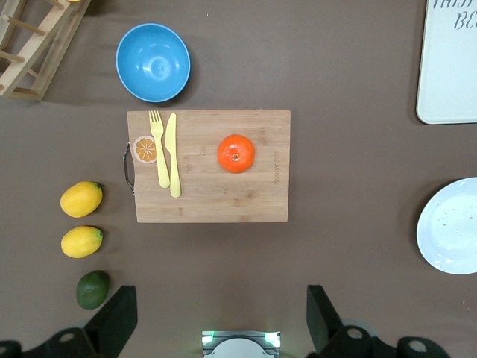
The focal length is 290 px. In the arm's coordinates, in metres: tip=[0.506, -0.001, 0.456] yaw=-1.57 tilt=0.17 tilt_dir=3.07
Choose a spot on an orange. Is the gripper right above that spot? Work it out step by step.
Orange: pixel (235, 152)
Spot straight below the gripper: (238, 160)
Offset right in the picture ~ -0.004 m
Offset up in the picture ~ 0.016 m
Picture right, in the arm's axes = (cos(yaw), sin(yaw)) = (cos(-1.57), sin(-1.57)) = (0.001, -1.000)
Picture up, in the arm's axes = (-sin(yaw), cos(yaw)) = (1.000, 0.001)
Move = offset right * picture right + offset up * picture up = -0.004 * (0.001, -1.000) + 0.016 * (1.000, 0.001) = (0.016, 0.004) m
Target = tip + move = (0.506, -0.001) + (0.016, 0.004) = (0.522, 0.003) m
Distance to move = sqrt(0.016**2 + 0.004**2) = 0.016 m
Lined up (within 0.02 m)? 0.016 < 0.02, so yes
